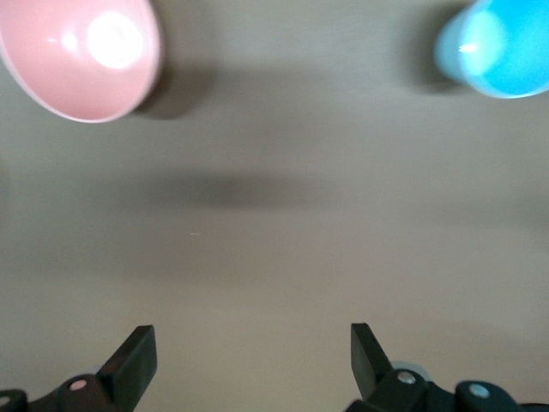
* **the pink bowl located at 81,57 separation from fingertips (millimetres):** 312
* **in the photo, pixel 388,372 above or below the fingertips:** below
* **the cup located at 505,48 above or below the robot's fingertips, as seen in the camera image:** above
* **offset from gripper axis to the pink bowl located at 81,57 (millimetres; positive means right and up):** [-176, 186]
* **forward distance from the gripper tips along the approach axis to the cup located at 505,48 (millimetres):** 122
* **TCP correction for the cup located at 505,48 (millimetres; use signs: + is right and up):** [197, 175]
